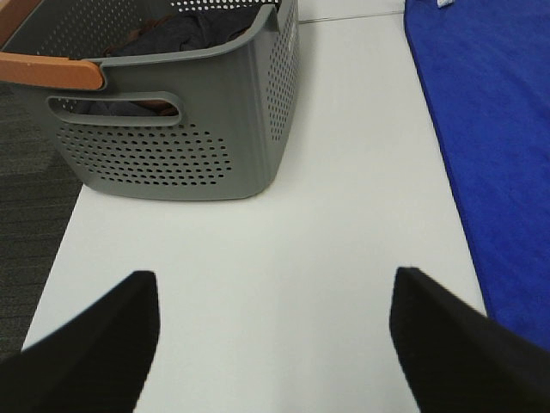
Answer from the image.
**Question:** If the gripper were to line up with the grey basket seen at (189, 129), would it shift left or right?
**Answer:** left

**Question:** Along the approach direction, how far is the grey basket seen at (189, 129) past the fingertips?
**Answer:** 26.8cm

